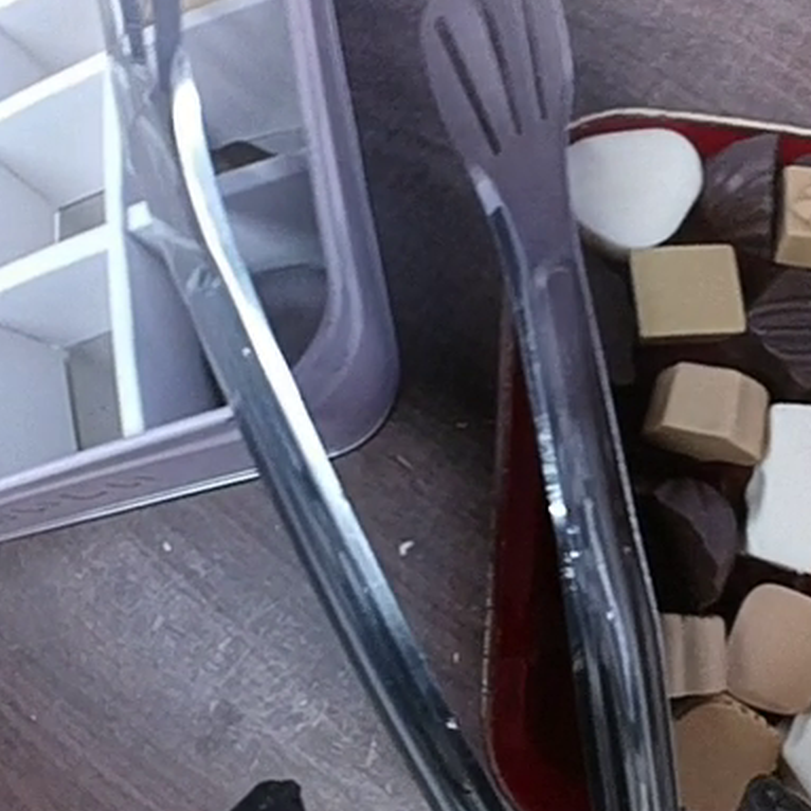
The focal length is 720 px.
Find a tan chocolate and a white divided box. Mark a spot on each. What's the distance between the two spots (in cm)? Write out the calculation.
Tan chocolate: pixel (710, 413), depth ≈ 14.2 cm
White divided box: pixel (17, 386), depth ≈ 13.7 cm
Difference across the image ≈ 15.2 cm
Depth difference = 14.2 - 13.7 = 0.5 cm
Total distance = sqrt(difference across the image^2 + depth difference^2) = sqrt(15.2^2 + 0.5^2) = 15.2 cm
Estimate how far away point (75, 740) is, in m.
0.158
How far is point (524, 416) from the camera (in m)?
0.149
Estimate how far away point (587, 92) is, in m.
0.180
